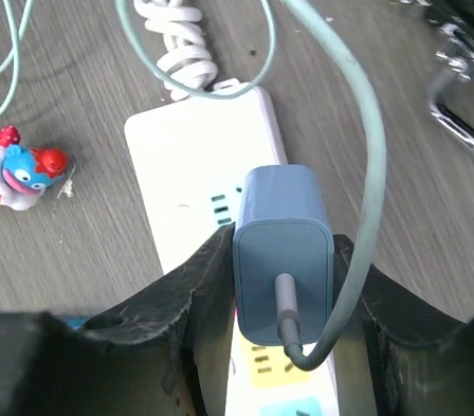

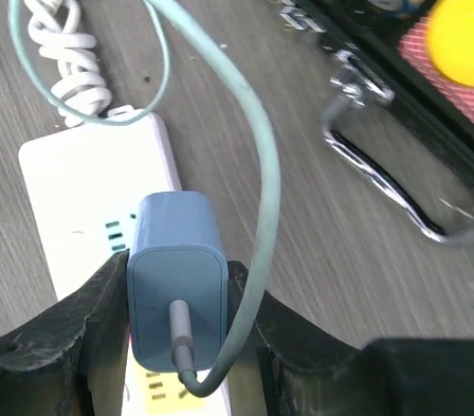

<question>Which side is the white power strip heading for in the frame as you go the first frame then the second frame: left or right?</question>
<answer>left</answer>
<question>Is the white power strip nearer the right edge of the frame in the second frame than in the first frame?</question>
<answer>no</answer>
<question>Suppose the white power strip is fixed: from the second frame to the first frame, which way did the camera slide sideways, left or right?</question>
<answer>left</answer>
